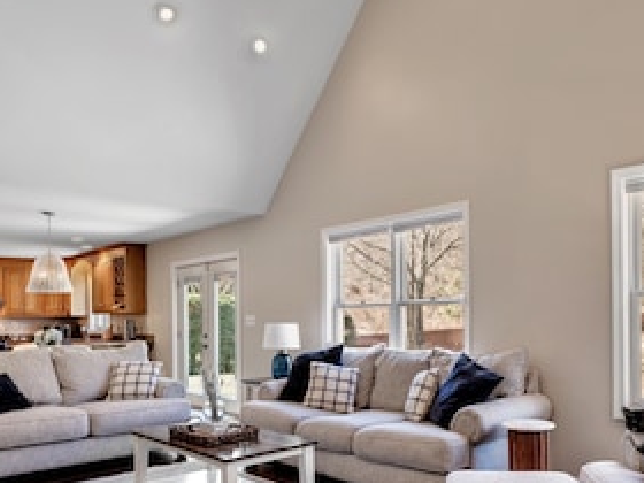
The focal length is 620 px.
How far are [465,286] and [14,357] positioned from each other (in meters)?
3.61

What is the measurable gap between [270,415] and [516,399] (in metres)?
1.90

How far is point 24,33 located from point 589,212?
12.9ft

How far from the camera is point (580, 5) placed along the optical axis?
13.1ft

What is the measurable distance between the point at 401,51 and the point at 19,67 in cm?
282

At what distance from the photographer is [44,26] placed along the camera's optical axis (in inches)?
183

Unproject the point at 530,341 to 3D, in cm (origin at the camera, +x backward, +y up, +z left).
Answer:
(-411, -70, -146)

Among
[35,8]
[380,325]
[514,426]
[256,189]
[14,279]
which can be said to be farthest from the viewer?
[14,279]

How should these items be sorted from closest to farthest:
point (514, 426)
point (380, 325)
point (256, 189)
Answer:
point (514, 426)
point (380, 325)
point (256, 189)

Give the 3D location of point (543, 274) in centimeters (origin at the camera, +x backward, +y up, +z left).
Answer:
(-406, -23, -153)

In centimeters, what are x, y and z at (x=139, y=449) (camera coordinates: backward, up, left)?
(-377, -127, 108)

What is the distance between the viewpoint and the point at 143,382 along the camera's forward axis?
5363 millimetres

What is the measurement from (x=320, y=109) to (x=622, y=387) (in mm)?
3835

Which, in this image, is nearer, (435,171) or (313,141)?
(435,171)

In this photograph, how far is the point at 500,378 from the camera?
148 inches

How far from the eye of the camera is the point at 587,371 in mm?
3738

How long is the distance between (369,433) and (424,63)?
298 centimetres

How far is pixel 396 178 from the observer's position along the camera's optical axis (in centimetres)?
527

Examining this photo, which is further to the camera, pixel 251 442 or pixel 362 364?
pixel 362 364

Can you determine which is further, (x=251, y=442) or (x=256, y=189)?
(x=256, y=189)

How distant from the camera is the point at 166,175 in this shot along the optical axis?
604 centimetres

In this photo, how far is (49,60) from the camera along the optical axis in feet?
15.9

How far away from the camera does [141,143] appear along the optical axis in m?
5.69
